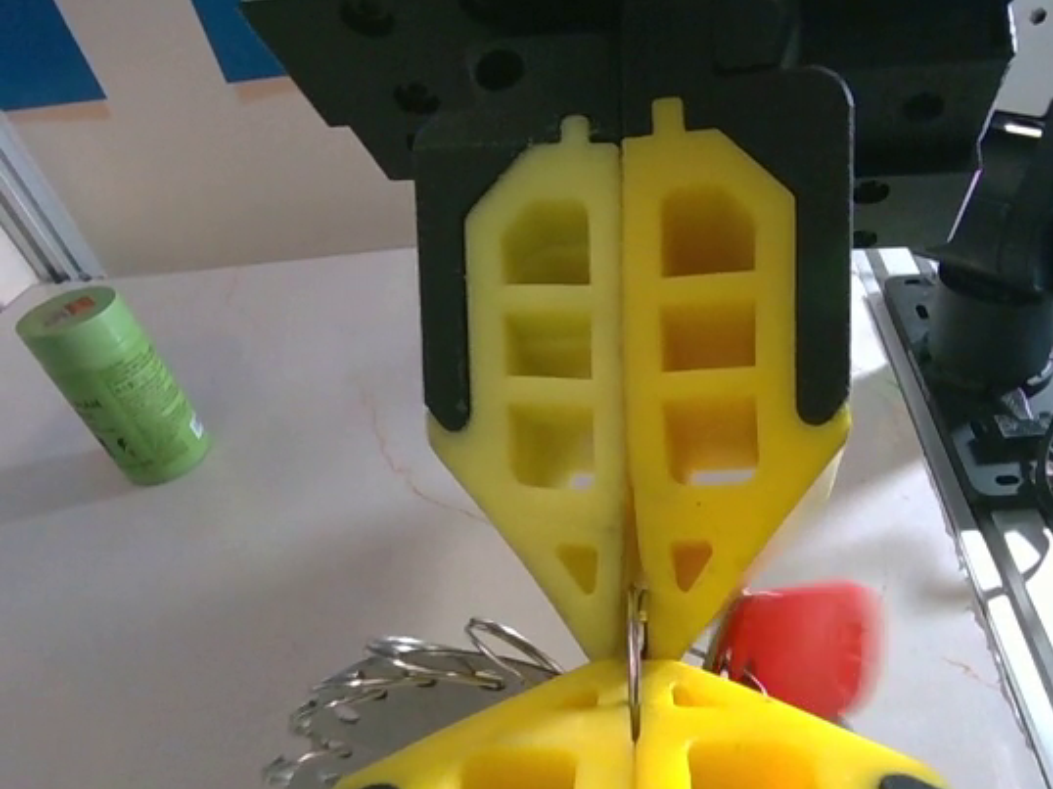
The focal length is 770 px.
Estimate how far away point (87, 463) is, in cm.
47.4
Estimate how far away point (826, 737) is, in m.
0.071
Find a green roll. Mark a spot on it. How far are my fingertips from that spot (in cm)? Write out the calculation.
Where the fingertips would meet: pixel (640, 700), depth: about 9.4 cm
Green roll: pixel (85, 335), depth: about 38.6 cm
Ahead = object depth - fingertip depth = 38.6 - 9.4 = 29.2 cm
Right of the fingertips: about -27.7 cm
Down from the fingertips: about -7.5 cm
Total distance = sqrt(ahead^2 + right^2 + down^2) = sqrt(29.2^2 + (-27.7)^2 + (-7.5)^2) = 40.9 cm
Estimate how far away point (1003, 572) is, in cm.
33.1
